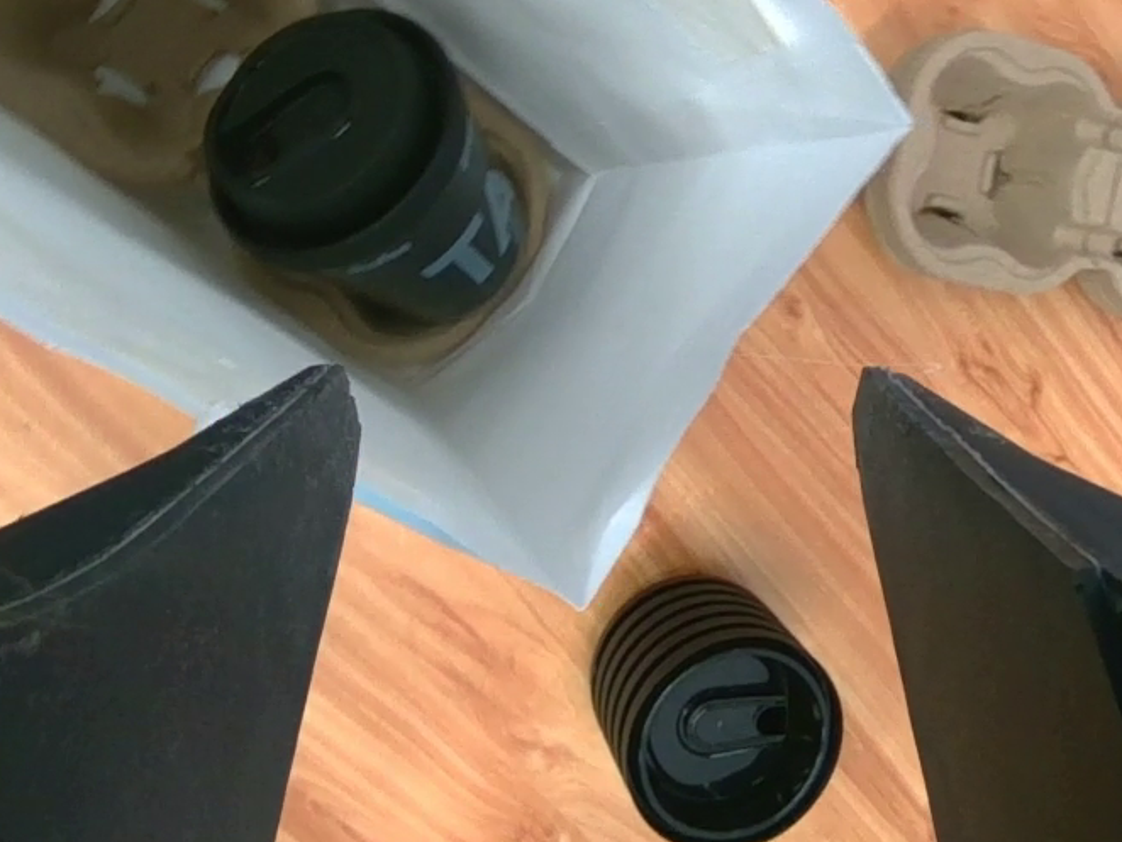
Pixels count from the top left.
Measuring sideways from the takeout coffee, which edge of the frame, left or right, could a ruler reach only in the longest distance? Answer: Right
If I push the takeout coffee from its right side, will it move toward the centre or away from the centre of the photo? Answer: Away from the centre
